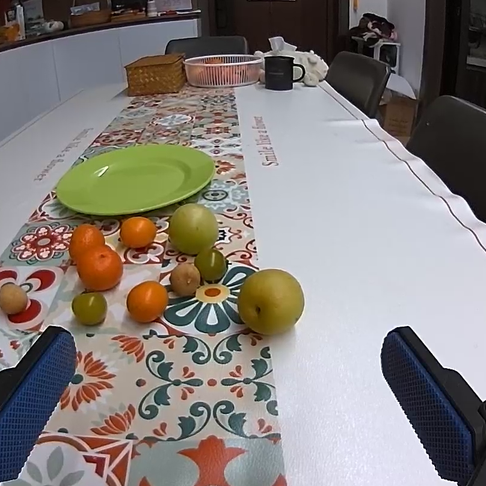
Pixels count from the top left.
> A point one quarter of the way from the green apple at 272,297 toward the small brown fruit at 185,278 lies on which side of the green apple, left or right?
left
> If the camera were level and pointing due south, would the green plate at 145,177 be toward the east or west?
east
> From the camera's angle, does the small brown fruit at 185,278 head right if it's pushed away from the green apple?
no
